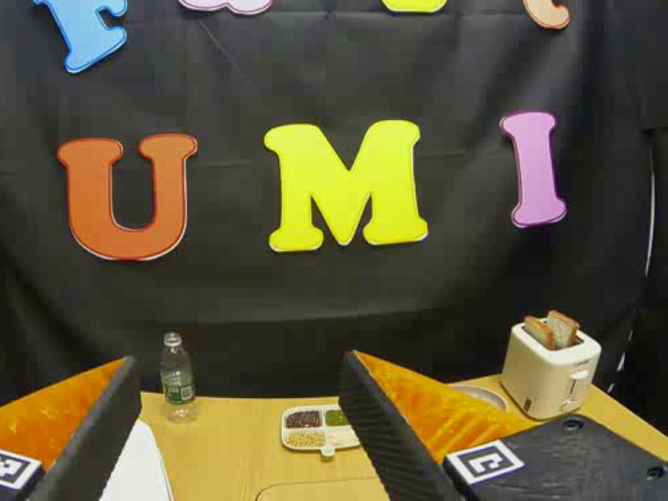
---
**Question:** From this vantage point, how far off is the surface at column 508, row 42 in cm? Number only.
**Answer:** 83.9

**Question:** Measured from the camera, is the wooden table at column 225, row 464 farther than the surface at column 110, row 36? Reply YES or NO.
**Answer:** NO

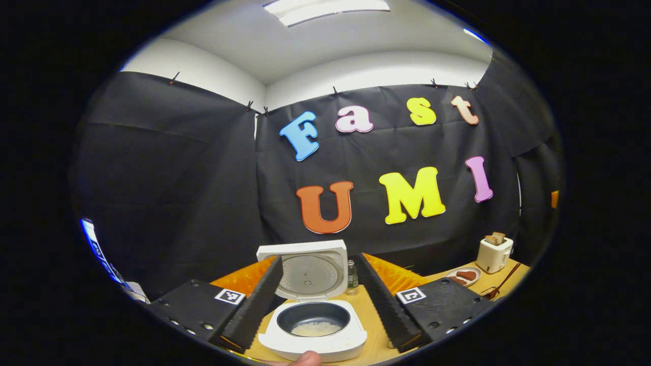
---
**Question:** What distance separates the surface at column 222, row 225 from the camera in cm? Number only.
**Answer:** 67.2

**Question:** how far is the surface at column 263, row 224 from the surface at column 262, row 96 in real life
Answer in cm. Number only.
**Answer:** 177.3

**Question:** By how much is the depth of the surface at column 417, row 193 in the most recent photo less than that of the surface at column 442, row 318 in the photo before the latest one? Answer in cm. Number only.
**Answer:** 20.6

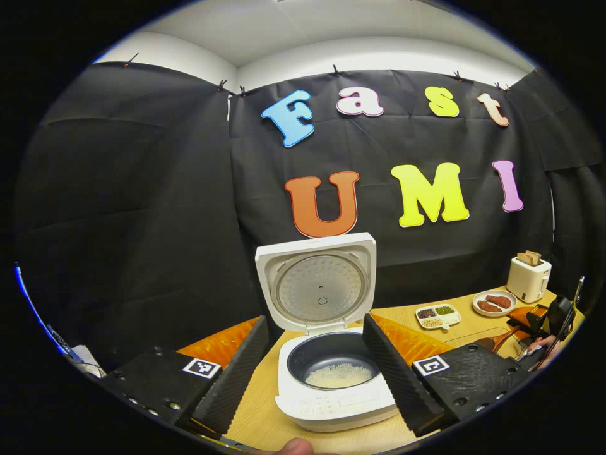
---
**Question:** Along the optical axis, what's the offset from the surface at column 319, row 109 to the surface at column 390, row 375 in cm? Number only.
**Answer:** -73.1

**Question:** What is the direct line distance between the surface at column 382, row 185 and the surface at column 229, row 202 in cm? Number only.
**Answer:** 65.1

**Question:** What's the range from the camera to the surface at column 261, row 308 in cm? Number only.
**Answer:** 87.3

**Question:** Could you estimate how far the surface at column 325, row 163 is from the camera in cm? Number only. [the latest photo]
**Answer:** 81.0

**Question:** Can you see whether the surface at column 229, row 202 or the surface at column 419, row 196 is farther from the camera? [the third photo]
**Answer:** surface at column 229, row 202

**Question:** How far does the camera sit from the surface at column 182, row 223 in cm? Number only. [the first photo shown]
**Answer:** 81.6

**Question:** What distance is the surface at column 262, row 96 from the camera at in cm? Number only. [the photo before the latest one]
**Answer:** 166.5

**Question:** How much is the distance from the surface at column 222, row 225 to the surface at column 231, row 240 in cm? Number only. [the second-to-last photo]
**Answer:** 9.9

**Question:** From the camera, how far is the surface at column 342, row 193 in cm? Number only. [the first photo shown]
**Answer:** 85.0

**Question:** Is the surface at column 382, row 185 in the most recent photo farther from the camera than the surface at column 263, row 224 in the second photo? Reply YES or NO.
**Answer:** NO

